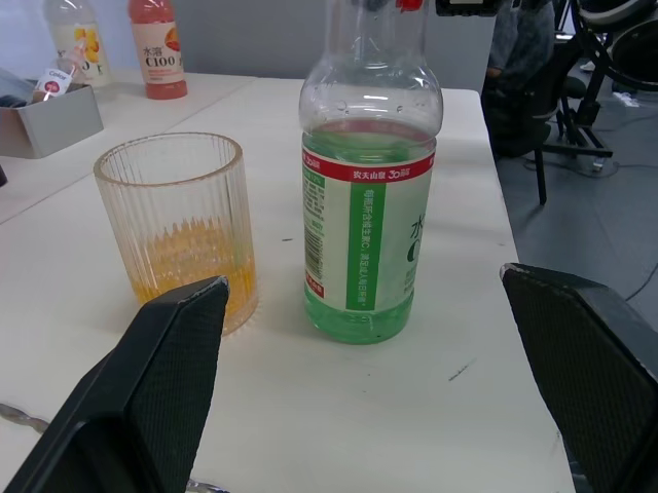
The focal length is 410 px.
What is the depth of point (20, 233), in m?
0.310
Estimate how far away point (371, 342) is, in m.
0.218
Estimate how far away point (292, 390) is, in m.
0.194
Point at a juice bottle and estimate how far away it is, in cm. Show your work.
Position in the image: (149, 33)
Endpoints: (137, 52), (178, 44)
Size in pixels = √((178 − 137)² + (52 − 44)²) = 42 px
True size ≈ 6.0 cm
Distance from the camera = focal length × true size / size in pixels = 410 × 6.0 / 42 = 58.6 cm
